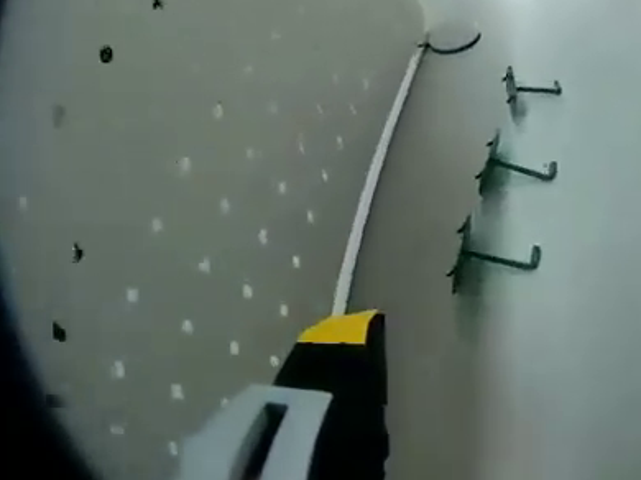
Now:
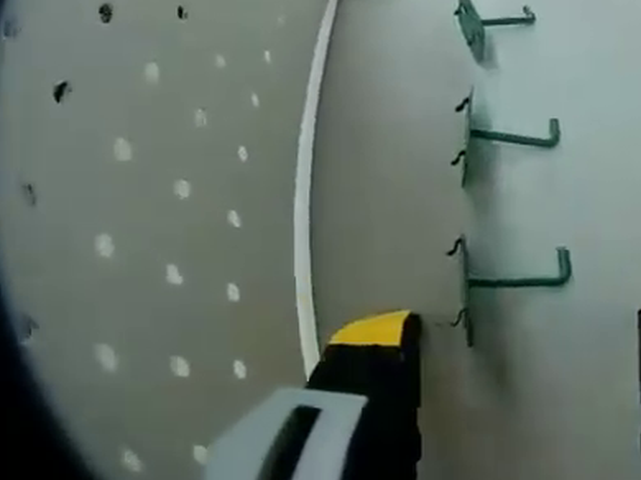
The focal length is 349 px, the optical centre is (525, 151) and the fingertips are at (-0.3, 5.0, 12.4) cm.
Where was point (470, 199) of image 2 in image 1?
[482, 203]
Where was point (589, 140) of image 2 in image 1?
[578, 180]
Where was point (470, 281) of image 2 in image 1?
[467, 252]
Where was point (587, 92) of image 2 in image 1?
[587, 148]
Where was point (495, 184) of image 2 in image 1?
[502, 198]
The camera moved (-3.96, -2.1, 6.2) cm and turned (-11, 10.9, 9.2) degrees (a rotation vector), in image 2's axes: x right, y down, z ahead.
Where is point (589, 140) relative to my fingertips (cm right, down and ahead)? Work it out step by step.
In image 1: (578, 180)
Lens distortion: small
Corrected for the turn = (578, 180) rotated by (11, -10.9, -9.2) degrees = (510, 109)
Shift in x = 510 - 589 = -79 px
Pixels from centre = 510 - 525 = -15 px
Depth = (focal length · move right - pixels from centre · move ahead) / shift = (349 · (-3.96) - (-15) · 6.2) / (-79) = (-1382.04 - (-93)) / (-79) = -1289.04 / (-79) = 16.3 cm
Right of the camera = (x - centre x) · depth / focal length = (589 - 525) · 16.3 / 349 = 3.0 cm
Down from the camera = (y - centre y) · depth / focal length = (140 - 151) · 16.3 / 349 = -0.5 cm
Offset = (right, down, depth) - fingertips = (3.0, -0.5, 16.3) - (-0.3, 5.0, 12.4) = (3.3, -5.5, 3.9) cm
Between the fingers? no
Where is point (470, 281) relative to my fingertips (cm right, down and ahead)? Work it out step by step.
In image 1: (467, 252)
Lens distortion: small
Corrected for the turn = (467, 252) rotated by (11, -10.9, -9.2) degrees = (412, 199)
Shift in y = 199 - 281 = -82 px
Pixels from centre = 199 - 151 = 48 px
Depth = (focal length · move down - pixels from centre · move ahead) / shift = (349 · (-2.1) - 48 · 6.2) / (-82) = (-732.9 - 297.6) / (-82) = -1030.5 / (-82) = 12.6 cm
Right of the camera ≈ -2.1 cm
Down from the camera ≈ 4.9 cm
Offset = (right, down, depth) - fingertips = (-2.1, 4.9, 12.6) - (-0.3, 5.0, 12.4) = (-1.8, -0.1, 0.2) cm
Between the fingers? yes
